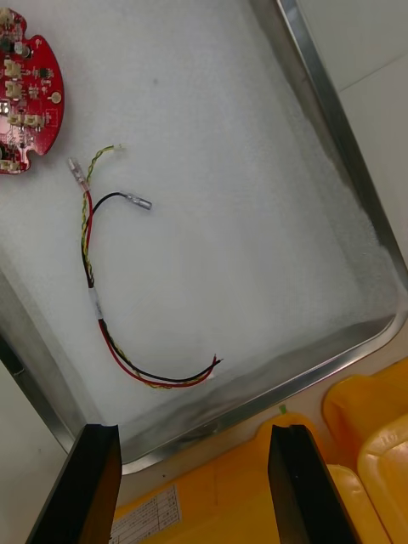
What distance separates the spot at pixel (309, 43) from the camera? 18.9 centimetres
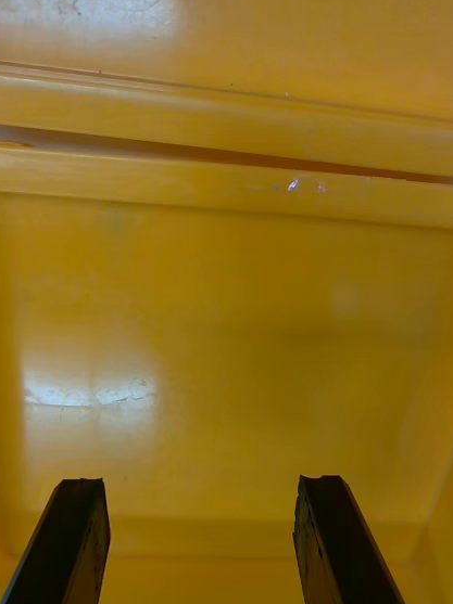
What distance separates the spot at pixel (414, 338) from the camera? 24.7 centimetres
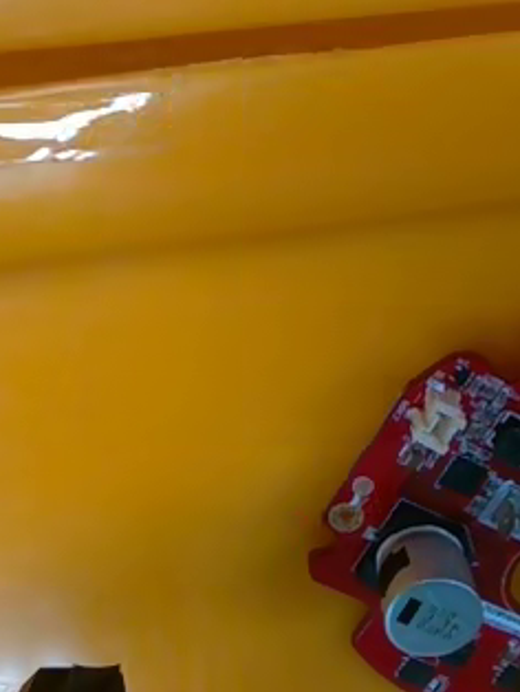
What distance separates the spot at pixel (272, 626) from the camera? 16.5 centimetres
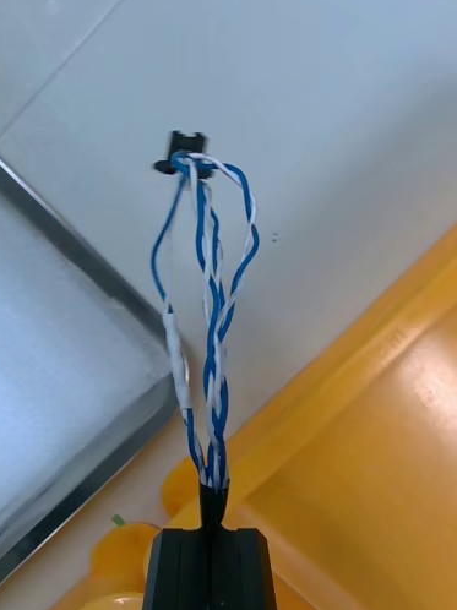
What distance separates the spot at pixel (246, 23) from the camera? 24.8 centimetres
